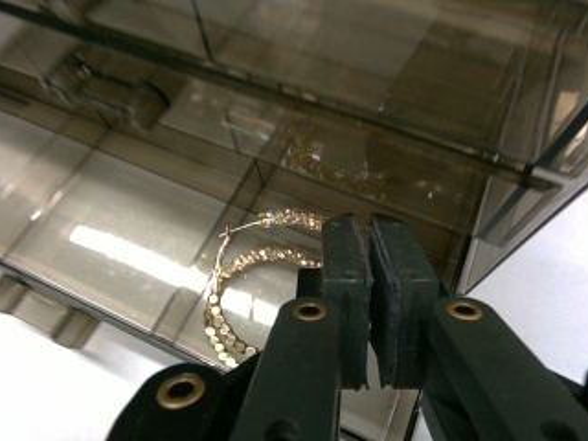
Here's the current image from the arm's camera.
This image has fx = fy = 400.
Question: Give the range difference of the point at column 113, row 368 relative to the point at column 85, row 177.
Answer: around -0.033 m

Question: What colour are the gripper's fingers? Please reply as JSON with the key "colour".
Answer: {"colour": "black"}

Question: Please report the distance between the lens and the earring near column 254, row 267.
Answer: around 0.145 m

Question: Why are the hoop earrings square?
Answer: They aren't square; the hoops are round.

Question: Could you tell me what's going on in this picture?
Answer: A black two-fingered gripper is reaching toward sparkly hoop earrings in a clear, smoky-tinted container divided into compartments.

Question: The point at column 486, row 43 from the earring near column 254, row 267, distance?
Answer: around 0.105 m

